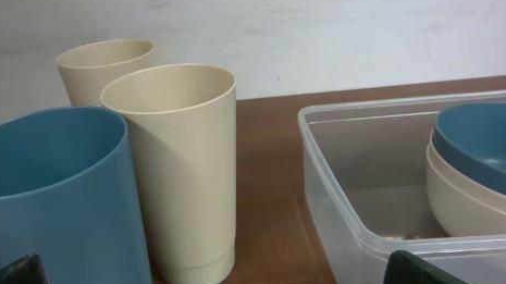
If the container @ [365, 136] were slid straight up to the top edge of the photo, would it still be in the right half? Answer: yes
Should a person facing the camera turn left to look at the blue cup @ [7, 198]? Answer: no
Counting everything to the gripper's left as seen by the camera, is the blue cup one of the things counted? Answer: yes
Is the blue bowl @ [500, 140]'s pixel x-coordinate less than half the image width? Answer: no
